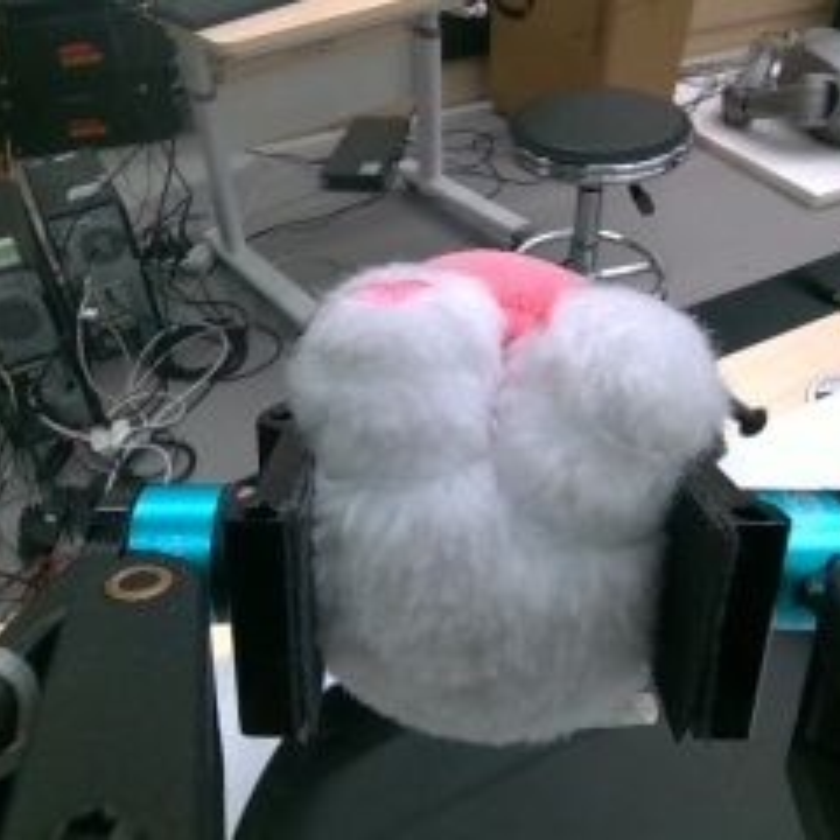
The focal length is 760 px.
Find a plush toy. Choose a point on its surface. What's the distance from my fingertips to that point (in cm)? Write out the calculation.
Where the fingertips would meet: pixel (469, 461), depth ≈ 11.2 cm
Plush toy: pixel (509, 397), depth ≈ 8.4 cm
Ahead = object depth - fingertip depth = 8.4 - 11.2 = -2.8 cm
Right of the fingertips ≈ 0.2 cm
Down from the fingertips ≈ -0.9 cm
Straight-line distance = sqrt(ahead^2 + right^2 + down^2) = sqrt((-2.8)^2 + 0.2^2 + (-0.9)^2) = 2.9 cm
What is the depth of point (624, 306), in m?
0.085
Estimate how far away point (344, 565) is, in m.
0.083
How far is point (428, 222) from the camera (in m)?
2.009
